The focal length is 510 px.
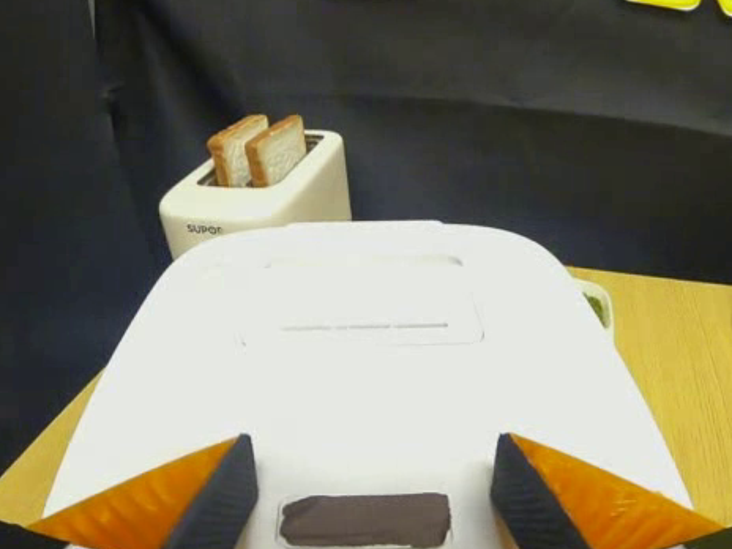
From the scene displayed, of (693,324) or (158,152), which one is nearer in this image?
(693,324)

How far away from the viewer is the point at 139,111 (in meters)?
0.663

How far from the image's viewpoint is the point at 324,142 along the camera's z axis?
497 mm

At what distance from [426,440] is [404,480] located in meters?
0.021

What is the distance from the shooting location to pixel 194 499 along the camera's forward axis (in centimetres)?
11.1

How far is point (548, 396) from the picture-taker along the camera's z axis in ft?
0.598

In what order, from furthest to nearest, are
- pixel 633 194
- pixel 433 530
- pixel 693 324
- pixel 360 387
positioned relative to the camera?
pixel 633 194, pixel 693 324, pixel 360 387, pixel 433 530

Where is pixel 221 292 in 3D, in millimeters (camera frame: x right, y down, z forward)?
(-72, 11, 246)

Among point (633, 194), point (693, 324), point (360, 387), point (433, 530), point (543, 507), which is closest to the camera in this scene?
point (543, 507)

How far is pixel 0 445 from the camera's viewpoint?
2.042ft

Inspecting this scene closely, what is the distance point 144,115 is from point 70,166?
141 mm

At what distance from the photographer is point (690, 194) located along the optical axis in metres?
0.562

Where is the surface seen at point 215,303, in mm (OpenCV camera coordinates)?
(-74, 17, 239)

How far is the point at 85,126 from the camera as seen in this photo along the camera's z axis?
0.619 m

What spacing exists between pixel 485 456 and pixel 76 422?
1.171ft

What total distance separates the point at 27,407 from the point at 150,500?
2.523ft

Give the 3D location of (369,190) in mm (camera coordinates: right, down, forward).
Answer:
(5, -127, 661)

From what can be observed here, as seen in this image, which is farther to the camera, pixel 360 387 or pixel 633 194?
pixel 633 194

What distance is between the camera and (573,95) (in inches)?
21.07

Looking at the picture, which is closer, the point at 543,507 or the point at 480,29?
the point at 543,507

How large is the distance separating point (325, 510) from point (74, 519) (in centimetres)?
8.0

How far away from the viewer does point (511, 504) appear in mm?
127

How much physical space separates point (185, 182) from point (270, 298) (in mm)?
243
